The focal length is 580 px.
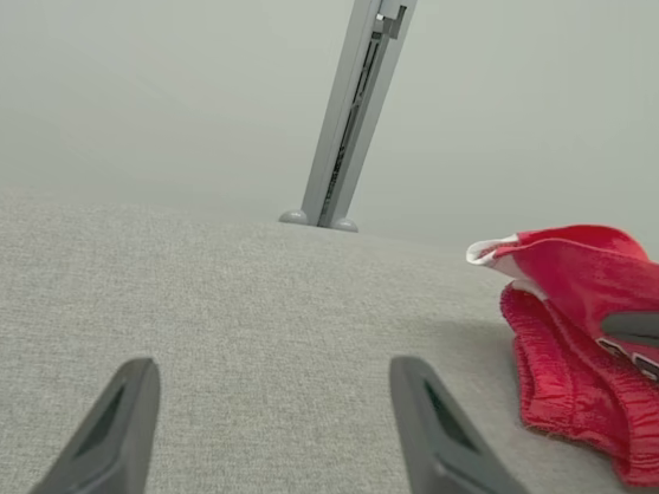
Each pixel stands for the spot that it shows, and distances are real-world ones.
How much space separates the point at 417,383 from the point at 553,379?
7.84 inches

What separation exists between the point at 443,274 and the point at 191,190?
0.417 meters

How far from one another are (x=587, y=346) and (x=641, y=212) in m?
0.698

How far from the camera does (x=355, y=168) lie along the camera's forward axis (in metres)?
0.757

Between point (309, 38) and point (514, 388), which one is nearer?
point (514, 388)

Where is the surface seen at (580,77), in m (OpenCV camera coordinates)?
(0.303, -0.207, 0.756)

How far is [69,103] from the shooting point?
0.648m

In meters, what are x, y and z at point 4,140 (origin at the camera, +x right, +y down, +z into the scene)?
(-0.374, -0.124, 0.649)

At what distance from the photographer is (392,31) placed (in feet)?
2.234

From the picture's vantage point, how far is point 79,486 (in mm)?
70

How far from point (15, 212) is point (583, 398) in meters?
0.331

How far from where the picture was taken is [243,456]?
0.209 meters

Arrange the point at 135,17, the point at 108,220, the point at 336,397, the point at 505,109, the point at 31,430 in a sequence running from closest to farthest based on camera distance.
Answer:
the point at 31,430, the point at 336,397, the point at 108,220, the point at 135,17, the point at 505,109

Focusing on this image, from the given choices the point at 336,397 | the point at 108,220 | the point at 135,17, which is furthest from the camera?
the point at 135,17

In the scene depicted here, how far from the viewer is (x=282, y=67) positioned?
2.228ft

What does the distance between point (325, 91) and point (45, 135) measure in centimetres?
32.8

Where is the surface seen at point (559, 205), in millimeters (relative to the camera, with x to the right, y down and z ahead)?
(315, -57, 849)

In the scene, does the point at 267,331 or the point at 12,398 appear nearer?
the point at 12,398

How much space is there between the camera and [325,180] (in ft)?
2.504

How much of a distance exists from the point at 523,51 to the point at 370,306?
513mm

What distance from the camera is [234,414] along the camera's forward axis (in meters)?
0.228

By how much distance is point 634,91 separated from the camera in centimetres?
78.1

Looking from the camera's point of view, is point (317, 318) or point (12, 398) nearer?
point (12, 398)
